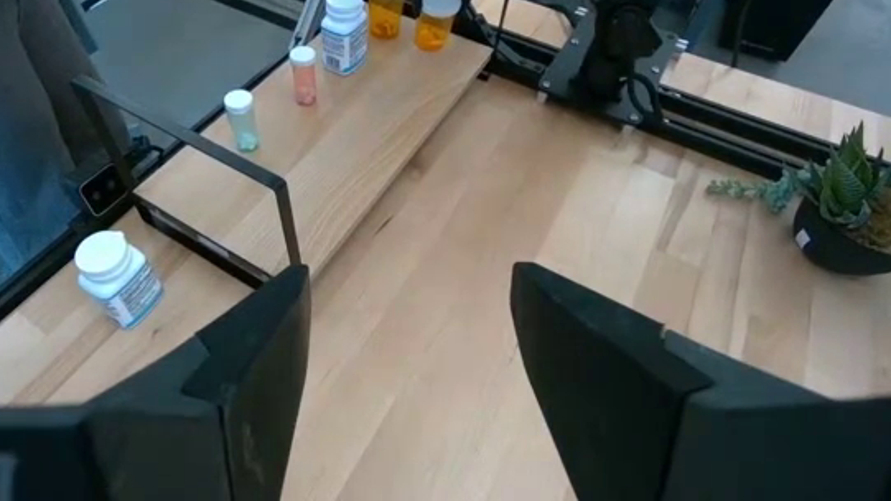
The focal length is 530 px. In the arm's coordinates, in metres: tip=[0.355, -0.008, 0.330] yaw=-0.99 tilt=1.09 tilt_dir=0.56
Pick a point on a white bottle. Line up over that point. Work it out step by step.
White bottle: pixel (117, 279)
Spot straight below the gripper: below the picture
Error right in the picture: about -0.204 m
Error up in the picture: about 0.174 m
Picture right, in the arm's axes = (cos(yaw), sin(yaw)) = (cos(-0.99), sin(-0.99)) = (0.549, -0.836)
Picture up, in the arm's axes = (-sin(yaw), cos(yaw)) = (0.836, 0.549)
Move = error right * picture right + error up * picture up = -0.204 * (0.549, -0.836) + 0.174 * (0.836, 0.549) = (0.033, 0.266) m
New position = tip + move = (0.355, -0.008) + (0.033, 0.266) = (0.388, 0.258) m
Distance to move = sqrt(0.033^2 + 0.266^2) = 0.268 m
Lined up before moving (within 0.02 m)? 0.268 >= 0.02, so no
